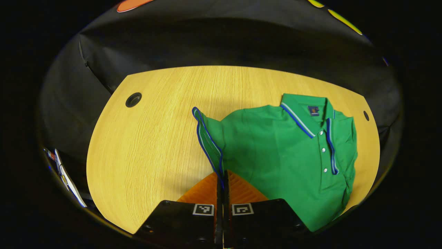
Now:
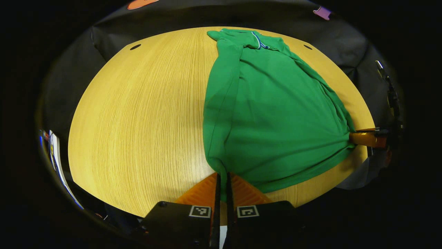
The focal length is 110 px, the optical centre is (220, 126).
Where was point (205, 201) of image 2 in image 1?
on the gripper
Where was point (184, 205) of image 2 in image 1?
on the gripper
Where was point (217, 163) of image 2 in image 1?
moved
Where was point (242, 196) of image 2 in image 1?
on the gripper
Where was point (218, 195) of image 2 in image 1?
on the gripper
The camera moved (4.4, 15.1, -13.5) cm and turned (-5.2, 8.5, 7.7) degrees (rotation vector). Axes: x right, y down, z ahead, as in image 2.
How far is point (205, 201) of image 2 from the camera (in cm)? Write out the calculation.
Same point in image 1: it moves with the camera, so can't triangulate
Estimated depth ≈ 7.4 cm
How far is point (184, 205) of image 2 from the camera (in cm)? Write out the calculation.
Same point in image 1: it moves with the camera, so can't triangulate
Estimated depth ≈ 6.2 cm
